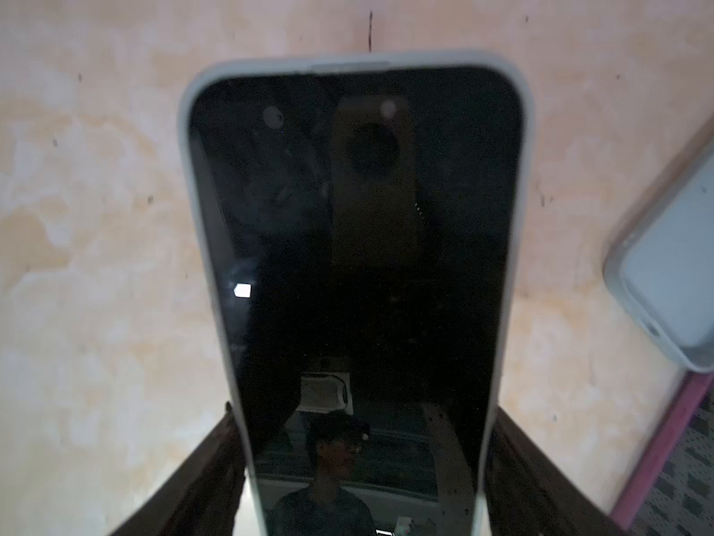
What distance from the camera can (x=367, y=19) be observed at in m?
0.136

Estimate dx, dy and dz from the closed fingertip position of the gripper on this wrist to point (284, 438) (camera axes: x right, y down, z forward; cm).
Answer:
(-2.2, -0.2, -0.6)

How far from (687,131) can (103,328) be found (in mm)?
298

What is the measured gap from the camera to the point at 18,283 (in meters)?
0.135

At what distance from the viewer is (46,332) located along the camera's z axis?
137mm

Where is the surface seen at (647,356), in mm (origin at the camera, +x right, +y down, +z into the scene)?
(152, 43, 154)

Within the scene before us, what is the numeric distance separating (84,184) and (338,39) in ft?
0.421

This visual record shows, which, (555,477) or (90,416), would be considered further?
(90,416)

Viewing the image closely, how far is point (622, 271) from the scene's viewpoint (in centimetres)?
14.7

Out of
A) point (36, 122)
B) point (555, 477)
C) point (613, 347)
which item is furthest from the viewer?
point (613, 347)

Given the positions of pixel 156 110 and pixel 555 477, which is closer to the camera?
pixel 555 477

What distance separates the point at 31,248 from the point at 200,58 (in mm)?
108

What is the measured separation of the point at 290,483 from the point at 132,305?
0.103 m

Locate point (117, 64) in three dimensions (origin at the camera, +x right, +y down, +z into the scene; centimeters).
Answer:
(-10.5, -8.3, 13.2)

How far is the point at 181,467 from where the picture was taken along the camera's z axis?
71 mm

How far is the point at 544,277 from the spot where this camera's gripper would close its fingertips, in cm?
11.6

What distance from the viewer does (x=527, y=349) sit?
15.0 centimetres

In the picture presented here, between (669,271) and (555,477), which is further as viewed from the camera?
(669,271)

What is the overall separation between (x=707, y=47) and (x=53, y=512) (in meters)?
0.380

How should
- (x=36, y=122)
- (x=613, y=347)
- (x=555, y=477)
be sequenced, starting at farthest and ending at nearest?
1. (x=613, y=347)
2. (x=36, y=122)
3. (x=555, y=477)

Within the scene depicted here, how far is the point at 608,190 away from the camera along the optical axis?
0.148 metres

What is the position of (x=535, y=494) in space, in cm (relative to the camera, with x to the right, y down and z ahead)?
(3.9, 4.7, 6.6)

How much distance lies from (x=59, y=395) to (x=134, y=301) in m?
0.052

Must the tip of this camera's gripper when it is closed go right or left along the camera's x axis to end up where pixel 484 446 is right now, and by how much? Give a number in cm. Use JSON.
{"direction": "right", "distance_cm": 3.5}

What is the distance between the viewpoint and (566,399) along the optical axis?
0.153 meters

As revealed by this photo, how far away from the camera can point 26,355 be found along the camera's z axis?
137 mm

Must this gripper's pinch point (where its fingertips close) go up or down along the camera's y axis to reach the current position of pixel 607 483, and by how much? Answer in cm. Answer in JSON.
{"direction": "down", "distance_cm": 5.8}
